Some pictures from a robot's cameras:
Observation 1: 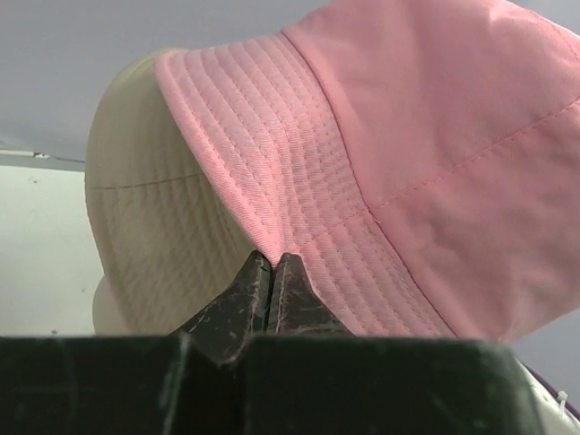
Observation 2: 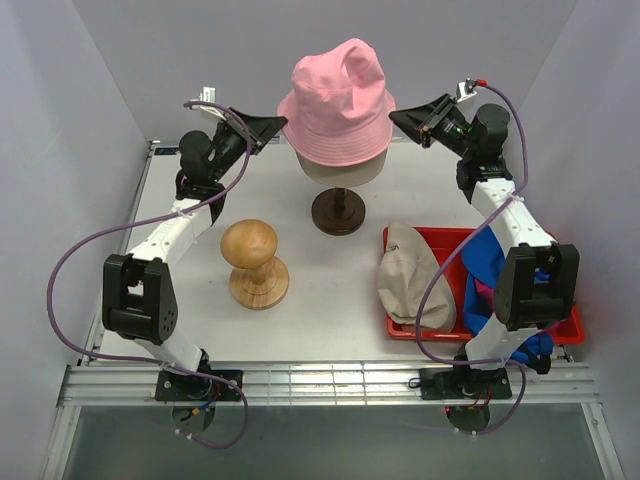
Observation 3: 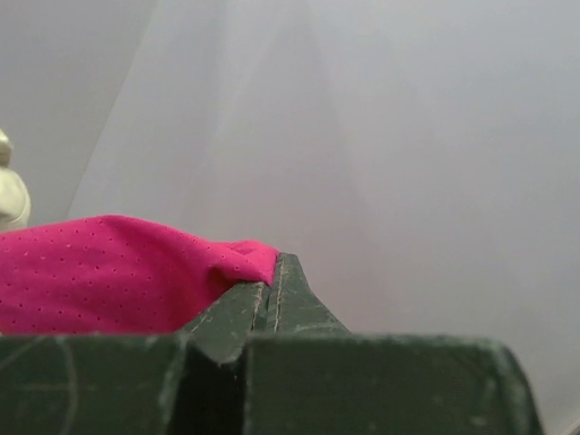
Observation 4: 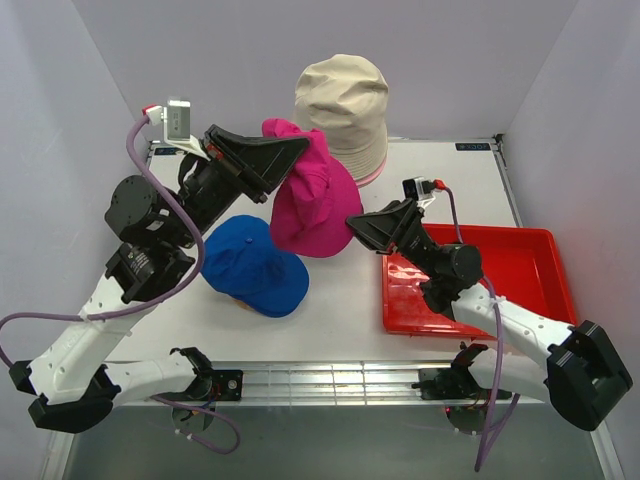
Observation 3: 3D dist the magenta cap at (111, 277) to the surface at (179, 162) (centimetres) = 79
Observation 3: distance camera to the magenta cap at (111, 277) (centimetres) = 13
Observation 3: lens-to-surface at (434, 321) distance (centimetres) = 76
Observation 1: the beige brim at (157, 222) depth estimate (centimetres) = 19
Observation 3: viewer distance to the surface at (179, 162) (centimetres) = 89
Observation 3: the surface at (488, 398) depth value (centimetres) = 3
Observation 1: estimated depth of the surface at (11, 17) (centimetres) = 43
